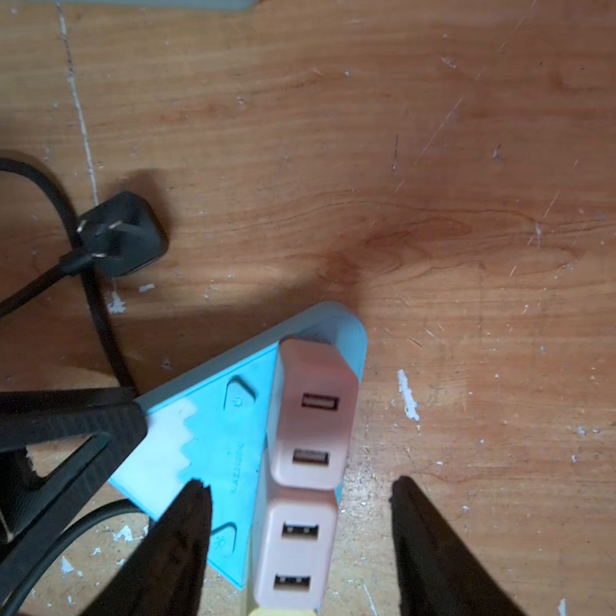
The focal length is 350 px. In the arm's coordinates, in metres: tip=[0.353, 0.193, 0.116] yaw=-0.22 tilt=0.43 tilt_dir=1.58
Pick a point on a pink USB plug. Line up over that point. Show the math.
Pink USB plug: pixel (296, 550)
Where the gripper would land: (308, 452)
Error right in the picture ≈ -0.004 m
Error up in the picture ≈ -0.032 m
Picture right, in the arm's axes = (cos(yaw), sin(yaw)) = (cos(-0.22), sin(-0.22)) = (0.976, -0.218)
Picture up, in the arm's axes = (-sin(yaw), cos(yaw)) = (0.218, 0.976)
Move = error right × picture right + error up × picture up = -0.004 × (0.976, -0.218) + (-0.032) × (0.218, 0.976) = (-0.011, -0.030) m
Goal = tip + move = (0.353, 0.193) + (-0.011, -0.030) = (0.342, 0.163) m
Length of the move = √((-0.011)² + (-0.030)²) = 0.032 m
Lined up before moving (within 0.02 m)? 0.032 ≥ 0.02, so no
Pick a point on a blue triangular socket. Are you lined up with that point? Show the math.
Blue triangular socket: pixel (222, 443)
Where the gripper would land: (308, 452)
Error right in the picture ≈ -0.043 m
Error up in the picture ≈ -0.014 m (measured in the arm's xy plane; from this camera angle, the point appears above the landing spot)
Picture right, in the arm's axes = (cos(yaw), sin(yaw)) = (cos(-0.22), sin(-0.22)) = (0.976, -0.218)
Picture up, in the arm's axes = (-sin(yaw), cos(yaw)) = (0.218, 0.976)
Move = error right × picture right + error up × picture up = -0.043 × (0.976, -0.218) + (-0.014) × (0.218, 0.976) = (-0.045, -0.004) m
Goal = tip + move = (0.353, 0.193) + (-0.045, -0.004) = (0.308, 0.189) m
Length of the move = √((-0.045)² + (-0.004)²) = 0.045 m
Lined up (within 0.02 m)? 0.045 ≥ 0.02, so no
